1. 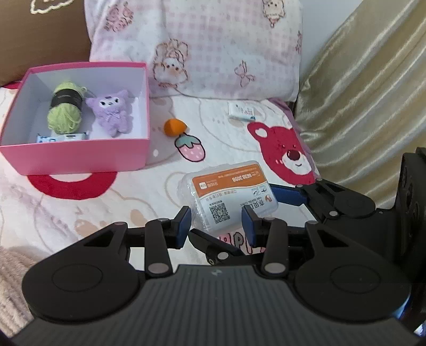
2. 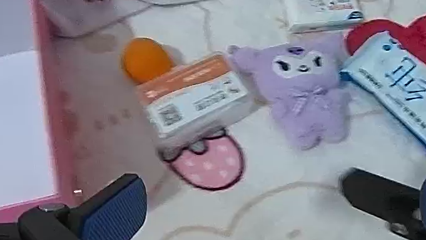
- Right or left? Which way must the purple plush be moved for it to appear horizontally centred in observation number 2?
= left
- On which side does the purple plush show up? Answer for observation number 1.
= left
